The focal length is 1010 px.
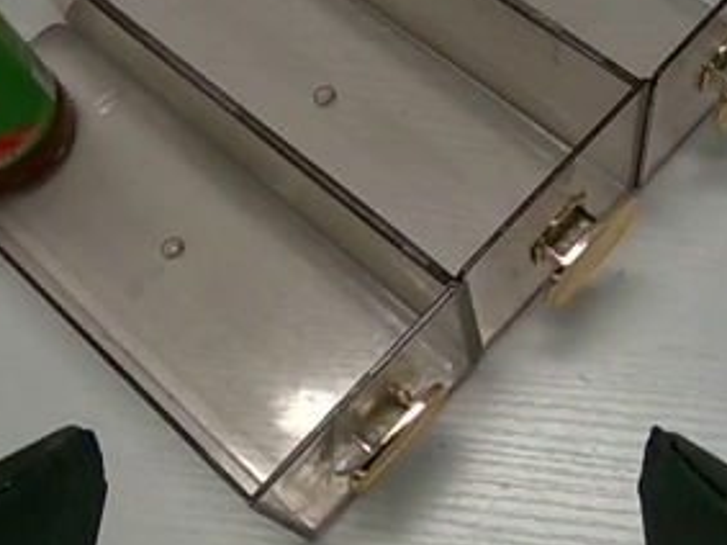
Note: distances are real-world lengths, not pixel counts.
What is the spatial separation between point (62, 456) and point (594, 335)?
22.2 cm

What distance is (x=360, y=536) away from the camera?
0.31 m

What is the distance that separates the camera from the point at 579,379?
317mm

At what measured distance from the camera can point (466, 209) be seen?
347 mm

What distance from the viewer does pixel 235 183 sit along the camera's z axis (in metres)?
0.37

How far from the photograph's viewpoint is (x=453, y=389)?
32.1 cm

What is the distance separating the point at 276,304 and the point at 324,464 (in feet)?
0.29

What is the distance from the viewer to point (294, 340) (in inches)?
13.38

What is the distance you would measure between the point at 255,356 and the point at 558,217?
114 millimetres

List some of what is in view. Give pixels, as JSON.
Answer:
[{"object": "clear plastic stepped rack", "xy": [363, 127]}]

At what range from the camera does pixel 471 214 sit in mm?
346

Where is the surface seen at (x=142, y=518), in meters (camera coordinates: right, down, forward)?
(-0.071, 0.080, 0.325)

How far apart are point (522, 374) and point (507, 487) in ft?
0.12

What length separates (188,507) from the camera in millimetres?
323

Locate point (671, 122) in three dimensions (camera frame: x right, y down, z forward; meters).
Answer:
(0.097, -0.047, 0.315)

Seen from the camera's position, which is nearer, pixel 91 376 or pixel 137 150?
pixel 91 376

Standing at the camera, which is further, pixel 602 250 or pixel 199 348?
pixel 199 348

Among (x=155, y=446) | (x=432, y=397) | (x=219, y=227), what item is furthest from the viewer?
(x=219, y=227)
